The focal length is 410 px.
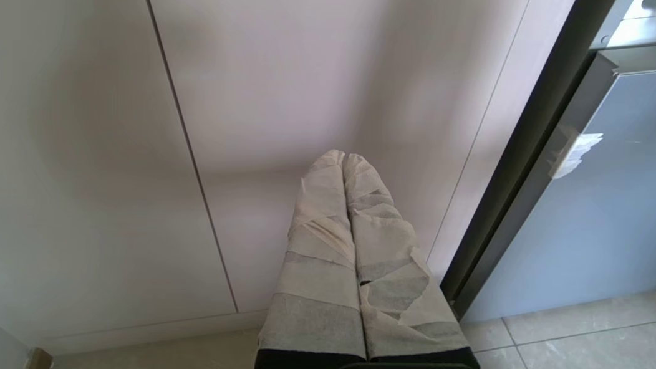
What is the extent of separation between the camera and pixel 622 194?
0.76 metres

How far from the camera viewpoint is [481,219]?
0.91 meters

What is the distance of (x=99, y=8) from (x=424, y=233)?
705 mm

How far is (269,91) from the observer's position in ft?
1.80

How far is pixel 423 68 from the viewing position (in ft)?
1.88

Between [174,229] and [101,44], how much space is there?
357mm

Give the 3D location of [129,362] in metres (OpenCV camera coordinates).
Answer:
(-0.500, 0.447, 0.998)

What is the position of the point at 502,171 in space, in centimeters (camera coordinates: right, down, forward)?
(33.8, -2.7, 81.7)

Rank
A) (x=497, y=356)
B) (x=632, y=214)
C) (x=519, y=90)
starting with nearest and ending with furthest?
(x=519, y=90) → (x=632, y=214) → (x=497, y=356)

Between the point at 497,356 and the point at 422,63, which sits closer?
the point at 422,63

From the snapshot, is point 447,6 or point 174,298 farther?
point 174,298

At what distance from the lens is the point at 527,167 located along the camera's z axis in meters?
0.74

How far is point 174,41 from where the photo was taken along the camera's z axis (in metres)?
0.47

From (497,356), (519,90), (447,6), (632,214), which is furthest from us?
(497,356)

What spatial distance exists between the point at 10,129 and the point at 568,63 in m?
0.77

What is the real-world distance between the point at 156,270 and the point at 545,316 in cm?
102.2

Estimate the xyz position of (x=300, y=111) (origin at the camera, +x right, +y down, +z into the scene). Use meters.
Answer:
(-0.040, -0.104, 0.584)

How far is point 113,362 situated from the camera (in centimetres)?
99.5

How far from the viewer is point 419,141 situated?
68.2cm

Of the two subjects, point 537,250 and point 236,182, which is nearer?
point 236,182

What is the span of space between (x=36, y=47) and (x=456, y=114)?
22.33 inches

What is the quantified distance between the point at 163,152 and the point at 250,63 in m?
0.19

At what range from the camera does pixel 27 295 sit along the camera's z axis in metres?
0.78
